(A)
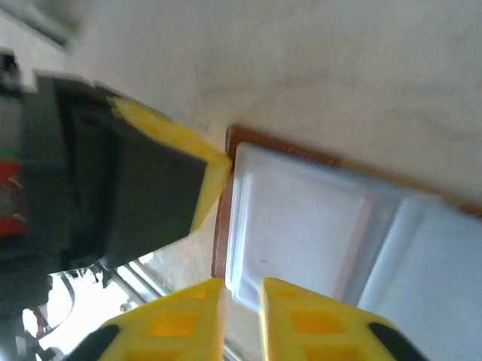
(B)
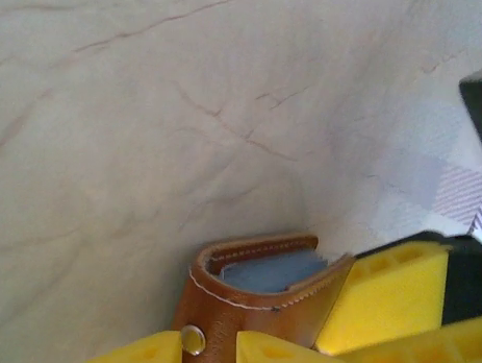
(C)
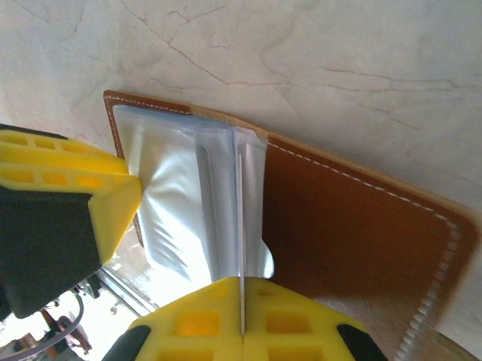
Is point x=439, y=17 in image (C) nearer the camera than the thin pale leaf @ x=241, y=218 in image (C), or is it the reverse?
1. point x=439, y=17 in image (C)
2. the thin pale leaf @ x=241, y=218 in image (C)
1. point x=439, y=17 in image (C)
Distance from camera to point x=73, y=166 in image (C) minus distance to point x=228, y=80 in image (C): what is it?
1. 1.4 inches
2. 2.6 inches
1. 1.4 inches
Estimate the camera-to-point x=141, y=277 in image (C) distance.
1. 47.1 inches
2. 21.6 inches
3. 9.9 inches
3. 9.9 inches
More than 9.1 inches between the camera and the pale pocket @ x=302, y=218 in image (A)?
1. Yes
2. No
2. No
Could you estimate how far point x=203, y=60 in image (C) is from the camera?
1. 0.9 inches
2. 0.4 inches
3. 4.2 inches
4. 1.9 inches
3. 4.2 inches
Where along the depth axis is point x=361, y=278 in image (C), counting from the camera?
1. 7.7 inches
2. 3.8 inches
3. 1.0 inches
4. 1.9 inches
2. 3.8 inches
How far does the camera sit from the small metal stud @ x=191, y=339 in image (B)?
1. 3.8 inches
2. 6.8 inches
1. 3.8 inches
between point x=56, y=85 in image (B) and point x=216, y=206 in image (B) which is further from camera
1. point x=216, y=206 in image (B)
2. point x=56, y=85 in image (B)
1. point x=216, y=206 in image (B)
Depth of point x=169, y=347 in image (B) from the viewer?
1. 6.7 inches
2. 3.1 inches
2. 3.1 inches
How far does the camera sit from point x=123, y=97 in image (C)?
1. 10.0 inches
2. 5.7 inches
2. 5.7 inches
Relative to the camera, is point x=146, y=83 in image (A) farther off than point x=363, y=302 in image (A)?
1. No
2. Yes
2. Yes
